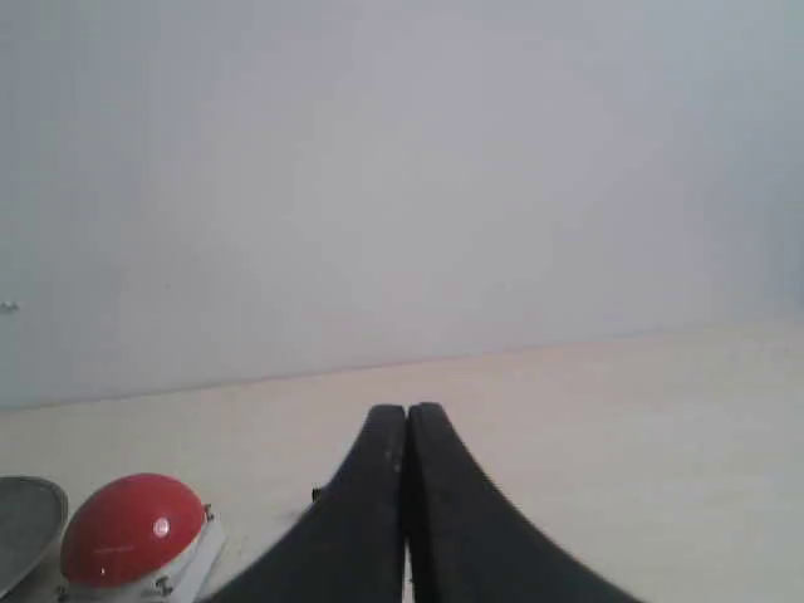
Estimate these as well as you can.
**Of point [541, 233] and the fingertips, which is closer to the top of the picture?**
point [541, 233]

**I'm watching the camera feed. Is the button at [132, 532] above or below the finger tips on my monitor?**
below

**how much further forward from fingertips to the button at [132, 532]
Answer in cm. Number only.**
22

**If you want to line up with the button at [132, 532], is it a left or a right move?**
left

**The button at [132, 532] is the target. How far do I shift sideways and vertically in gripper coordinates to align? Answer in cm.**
17 left, 21 down

